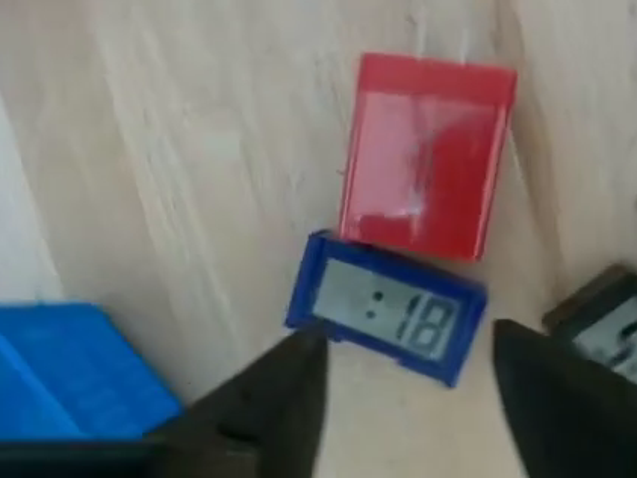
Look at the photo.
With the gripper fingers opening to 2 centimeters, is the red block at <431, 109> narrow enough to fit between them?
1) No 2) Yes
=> 1) No
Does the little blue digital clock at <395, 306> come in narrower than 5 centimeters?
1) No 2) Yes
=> 2) Yes
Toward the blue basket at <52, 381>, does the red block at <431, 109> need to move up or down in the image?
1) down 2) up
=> 1) down
